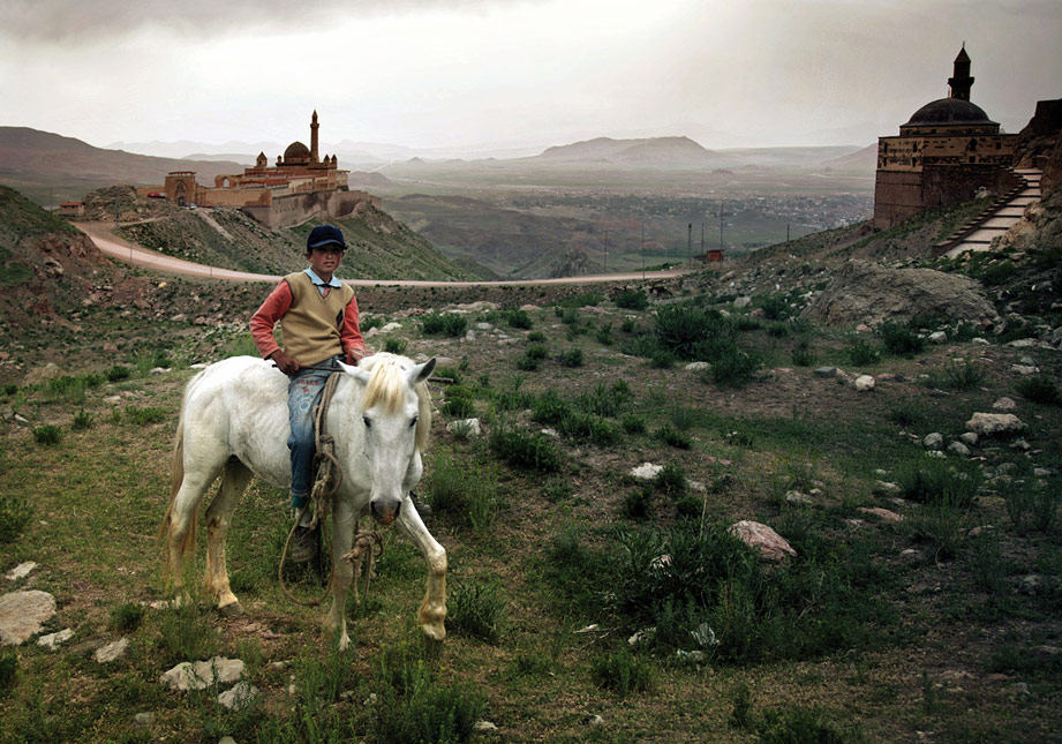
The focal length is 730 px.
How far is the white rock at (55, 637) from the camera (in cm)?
449.6
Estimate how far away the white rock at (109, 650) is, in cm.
435.5
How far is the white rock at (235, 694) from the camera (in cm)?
394.9
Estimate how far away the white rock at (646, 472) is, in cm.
797.7
